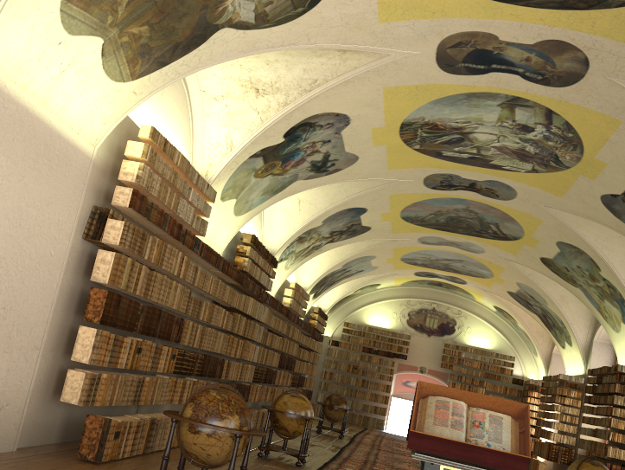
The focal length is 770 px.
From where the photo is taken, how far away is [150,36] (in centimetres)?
989

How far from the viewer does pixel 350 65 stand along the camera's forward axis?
13.3 meters

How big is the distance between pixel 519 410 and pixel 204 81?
830cm

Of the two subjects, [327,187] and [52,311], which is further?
[327,187]

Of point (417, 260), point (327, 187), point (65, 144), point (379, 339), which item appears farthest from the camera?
point (379, 339)

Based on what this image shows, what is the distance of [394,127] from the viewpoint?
1645 cm

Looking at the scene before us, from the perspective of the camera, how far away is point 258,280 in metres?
20.3

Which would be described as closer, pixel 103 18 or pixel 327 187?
pixel 103 18

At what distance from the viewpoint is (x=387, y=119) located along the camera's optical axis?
15.9 m

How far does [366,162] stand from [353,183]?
7.48 feet

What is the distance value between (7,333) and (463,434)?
5455 mm

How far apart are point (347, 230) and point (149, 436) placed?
46.2ft

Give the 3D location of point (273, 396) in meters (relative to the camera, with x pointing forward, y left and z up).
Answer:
(26.04, 1.33, -5.48)

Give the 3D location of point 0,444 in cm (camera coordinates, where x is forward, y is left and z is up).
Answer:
(947, 392, -263)

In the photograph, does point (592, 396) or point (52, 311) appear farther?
point (592, 396)

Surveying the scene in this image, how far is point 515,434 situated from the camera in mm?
8341

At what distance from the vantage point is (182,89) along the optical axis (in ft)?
45.5

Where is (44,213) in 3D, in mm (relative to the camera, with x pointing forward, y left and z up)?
(9508, 3379, 272)

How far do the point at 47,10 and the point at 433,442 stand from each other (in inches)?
245

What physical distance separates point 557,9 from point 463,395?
575 centimetres

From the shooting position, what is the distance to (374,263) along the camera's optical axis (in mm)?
32436

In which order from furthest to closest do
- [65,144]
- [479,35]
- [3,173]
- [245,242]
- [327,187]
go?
[327,187] → [245,242] → [479,35] → [65,144] → [3,173]

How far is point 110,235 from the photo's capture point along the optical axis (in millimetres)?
10816
